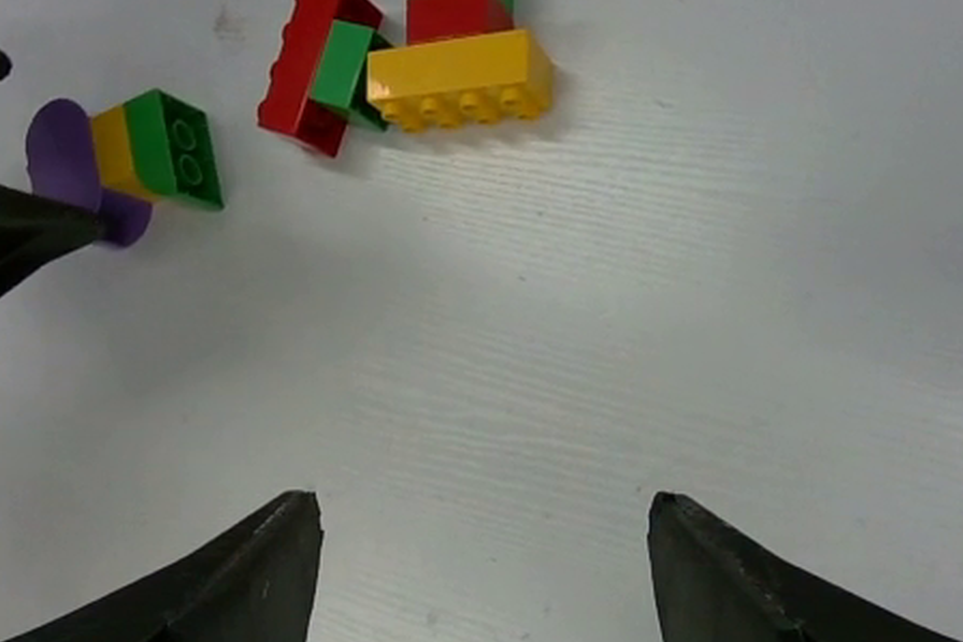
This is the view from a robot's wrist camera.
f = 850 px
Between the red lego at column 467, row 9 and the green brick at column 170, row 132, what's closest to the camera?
The red lego.
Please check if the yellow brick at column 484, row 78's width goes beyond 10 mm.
Yes.
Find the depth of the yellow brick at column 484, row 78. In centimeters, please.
About 29.9 cm.
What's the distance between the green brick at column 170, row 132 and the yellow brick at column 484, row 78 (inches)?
About 5.6 in.
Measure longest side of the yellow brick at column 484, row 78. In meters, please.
About 0.068 m.
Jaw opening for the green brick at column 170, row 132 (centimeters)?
About 3.6 cm.
